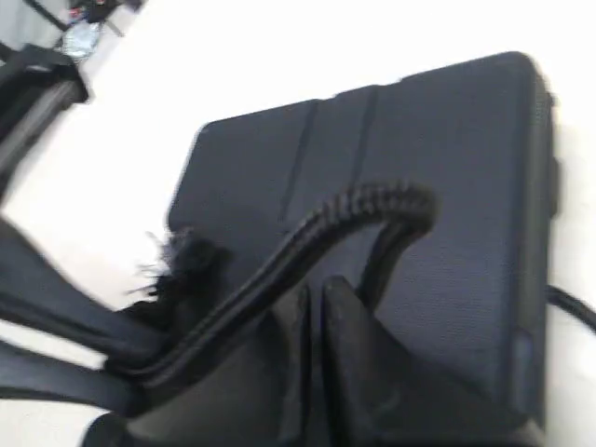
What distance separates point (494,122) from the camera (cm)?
Somewhere near 19.2 centimetres.
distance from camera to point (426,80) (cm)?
Estimated at 21.9 centimetres.
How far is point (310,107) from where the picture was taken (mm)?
It's 259 millimetres away.
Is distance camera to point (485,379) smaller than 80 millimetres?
No.
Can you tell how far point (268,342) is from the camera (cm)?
Roughly 8.8 centimetres.
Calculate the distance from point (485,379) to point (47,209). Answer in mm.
I get 519 millimetres.
